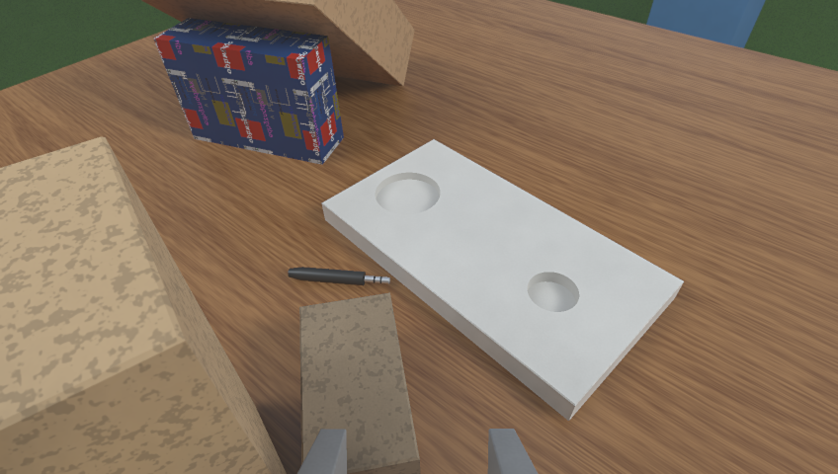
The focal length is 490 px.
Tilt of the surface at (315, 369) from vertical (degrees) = 90
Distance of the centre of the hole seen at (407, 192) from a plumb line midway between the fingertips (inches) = 7.0
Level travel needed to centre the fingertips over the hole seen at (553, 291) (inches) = 4.7
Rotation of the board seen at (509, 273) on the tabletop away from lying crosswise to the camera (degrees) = 47
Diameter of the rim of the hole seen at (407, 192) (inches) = 1.5
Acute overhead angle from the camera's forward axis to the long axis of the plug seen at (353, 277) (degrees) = 82
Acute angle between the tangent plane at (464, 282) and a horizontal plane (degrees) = 0
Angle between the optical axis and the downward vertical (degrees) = 45
